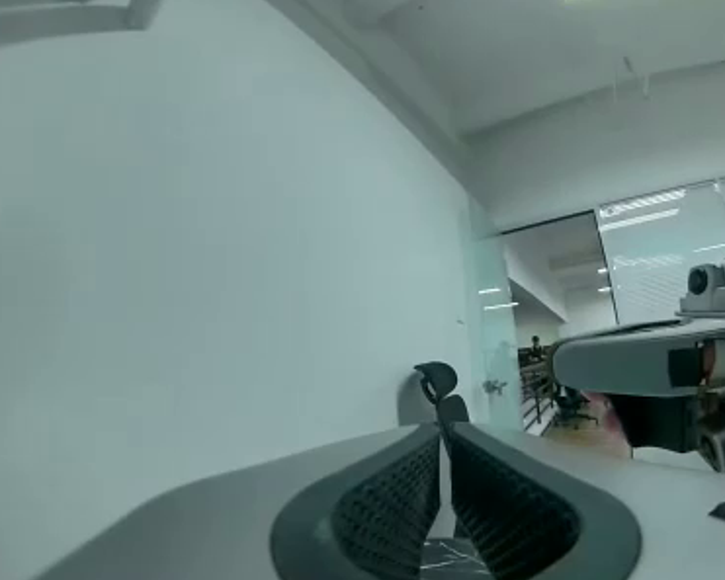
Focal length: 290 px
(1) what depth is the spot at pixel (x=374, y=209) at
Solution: about 127.8 centimetres
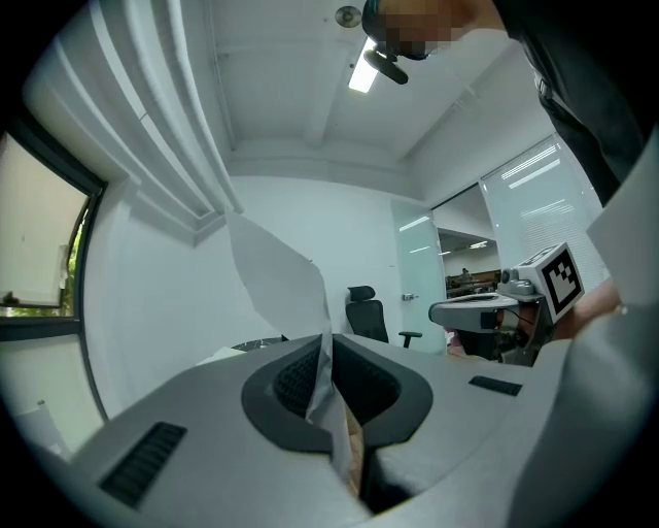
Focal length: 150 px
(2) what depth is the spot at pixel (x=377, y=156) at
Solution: about 240.3 centimetres
